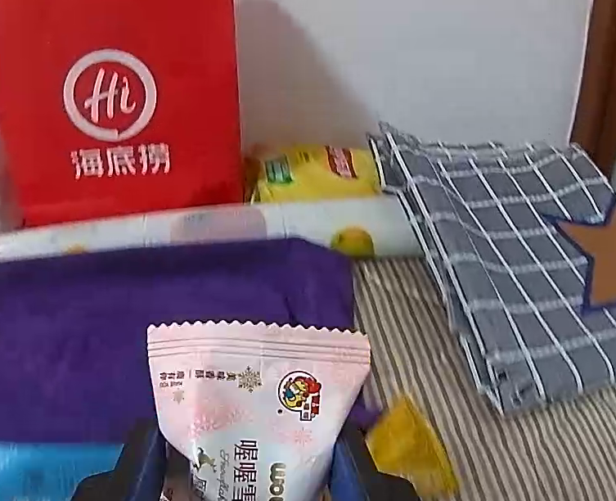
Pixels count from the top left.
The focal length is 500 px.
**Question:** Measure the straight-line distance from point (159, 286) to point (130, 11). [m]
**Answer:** 0.23 metres.

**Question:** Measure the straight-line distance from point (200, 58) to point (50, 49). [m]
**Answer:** 0.13 metres.

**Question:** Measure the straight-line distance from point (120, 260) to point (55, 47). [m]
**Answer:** 0.20 metres.

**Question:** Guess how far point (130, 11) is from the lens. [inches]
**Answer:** 14 inches.

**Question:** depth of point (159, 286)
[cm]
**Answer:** 41 centimetres.

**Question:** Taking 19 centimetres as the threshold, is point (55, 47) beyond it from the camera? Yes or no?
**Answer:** Yes.

